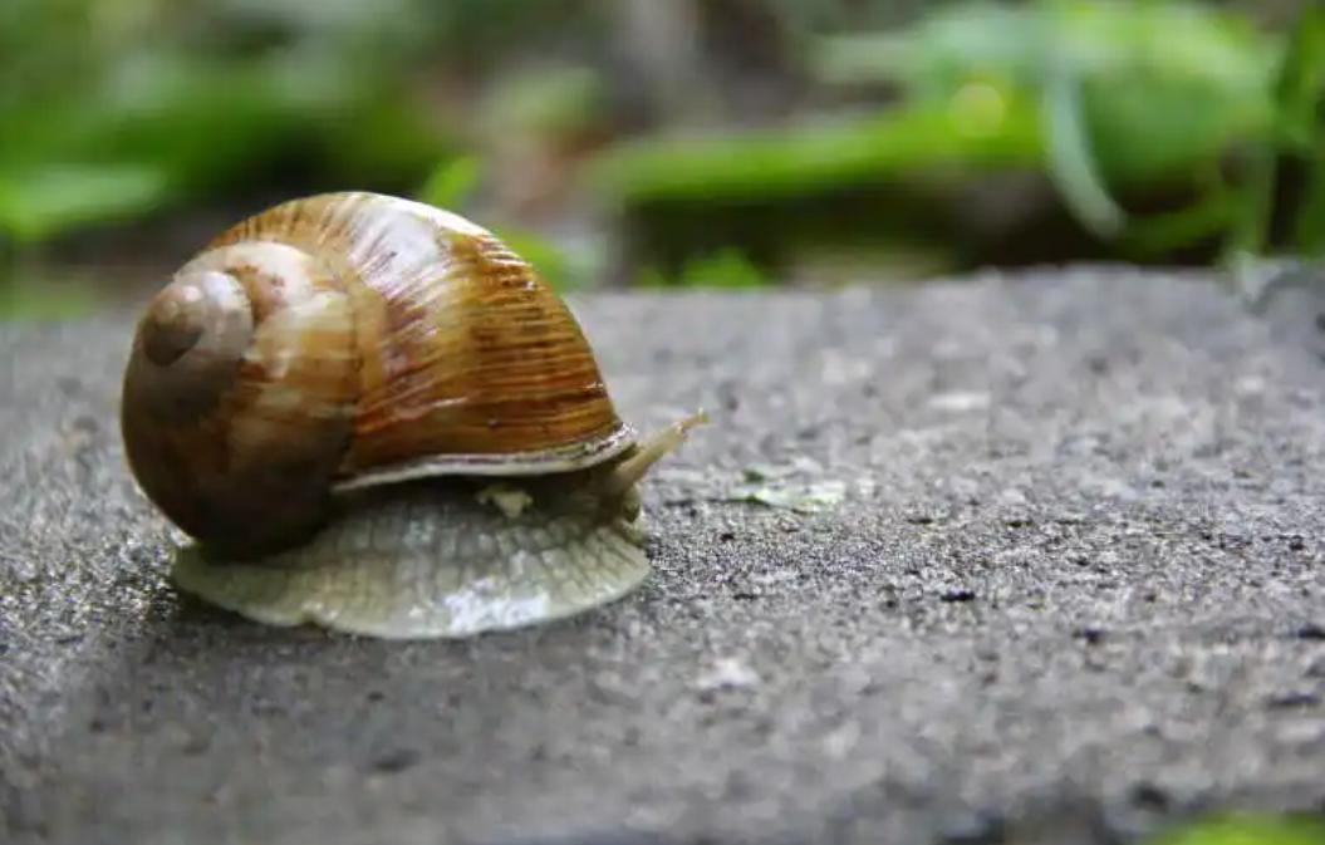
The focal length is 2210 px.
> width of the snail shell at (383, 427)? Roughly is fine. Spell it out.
Four centimetres
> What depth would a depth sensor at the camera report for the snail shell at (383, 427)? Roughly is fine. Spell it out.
Seventeen centimetres
